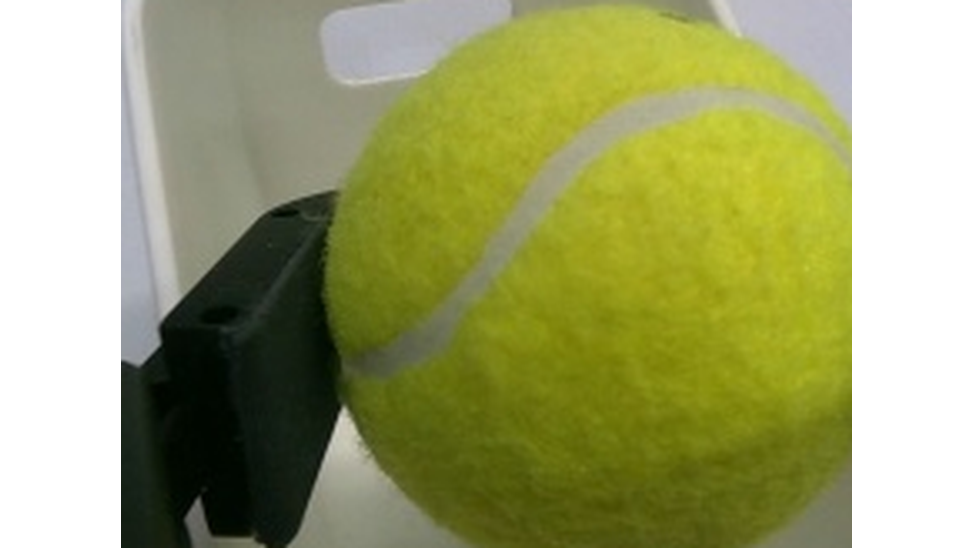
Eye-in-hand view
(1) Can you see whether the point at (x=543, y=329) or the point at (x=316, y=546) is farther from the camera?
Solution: the point at (x=316, y=546)
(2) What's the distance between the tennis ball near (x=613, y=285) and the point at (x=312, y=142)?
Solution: 12.6 centimeters
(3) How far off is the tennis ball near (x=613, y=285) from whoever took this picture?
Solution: 6.4 centimeters
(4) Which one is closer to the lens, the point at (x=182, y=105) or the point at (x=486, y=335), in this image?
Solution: the point at (x=486, y=335)
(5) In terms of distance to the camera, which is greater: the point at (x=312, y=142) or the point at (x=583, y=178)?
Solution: the point at (x=312, y=142)
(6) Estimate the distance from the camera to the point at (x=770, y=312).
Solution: 6.5 centimeters
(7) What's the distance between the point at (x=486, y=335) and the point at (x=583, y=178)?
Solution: 1.7 centimeters
